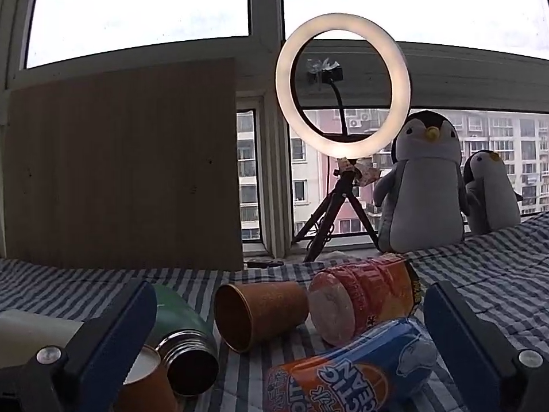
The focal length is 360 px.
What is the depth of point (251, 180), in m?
0.739
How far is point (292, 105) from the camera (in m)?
0.651
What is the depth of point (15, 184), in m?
0.615
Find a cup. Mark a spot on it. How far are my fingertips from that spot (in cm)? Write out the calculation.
Where the fingertips would meet: at (291, 280), depth ≈ 12.9 cm
Cup: at (256, 312), depth ≈ 32.1 cm
Ahead = object depth − fingertip depth = 32.1 − 12.9 = 19.2 cm
Right of the fingertips ≈ -3.1 cm
Down from the fingertips ≈ 8.6 cm
Total distance = √(ahead² + right² + down²) = √(19.2² + (-3.1)² + 8.6²) = 21.3 cm
